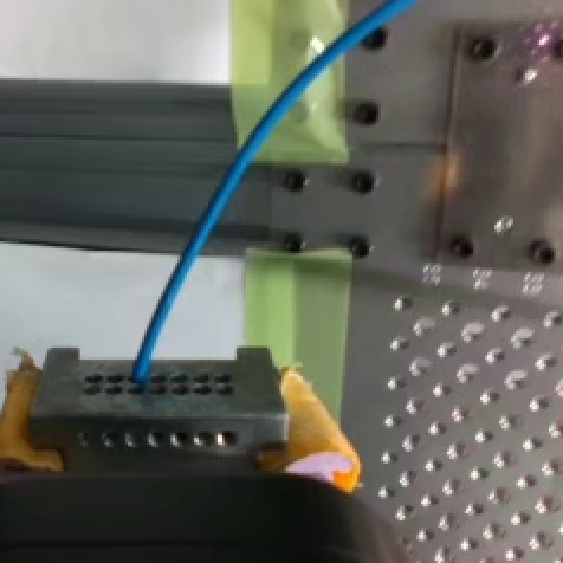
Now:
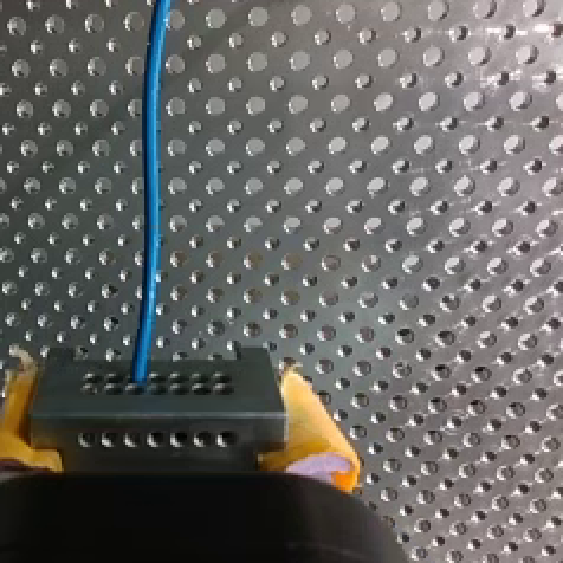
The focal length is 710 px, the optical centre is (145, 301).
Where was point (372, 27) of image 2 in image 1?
out of view
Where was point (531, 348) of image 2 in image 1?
out of view
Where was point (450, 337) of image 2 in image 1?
out of view
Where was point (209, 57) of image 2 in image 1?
out of view
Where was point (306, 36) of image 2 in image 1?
out of view
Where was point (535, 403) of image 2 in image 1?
out of view
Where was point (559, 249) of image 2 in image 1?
out of view
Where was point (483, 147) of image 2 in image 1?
out of view
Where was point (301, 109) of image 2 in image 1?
out of view
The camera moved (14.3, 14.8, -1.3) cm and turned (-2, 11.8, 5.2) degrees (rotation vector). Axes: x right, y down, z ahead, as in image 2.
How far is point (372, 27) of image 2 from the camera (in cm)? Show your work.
Same point in image 1: out of view, so can't triangulate
Estimated depth ≈ 32.9 cm
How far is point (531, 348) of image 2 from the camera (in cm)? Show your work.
Same point in image 1: out of view, so can't triangulate
Estimated depth ≈ 37.1 cm
